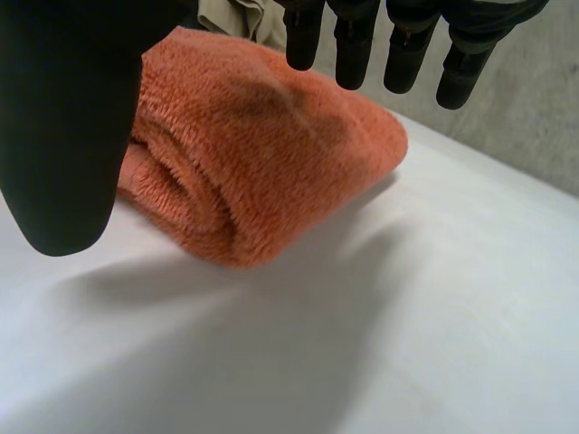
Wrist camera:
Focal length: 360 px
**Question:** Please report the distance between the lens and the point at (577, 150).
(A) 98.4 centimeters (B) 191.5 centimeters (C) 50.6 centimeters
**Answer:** (C)

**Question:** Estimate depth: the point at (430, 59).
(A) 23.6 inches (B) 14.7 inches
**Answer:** (A)

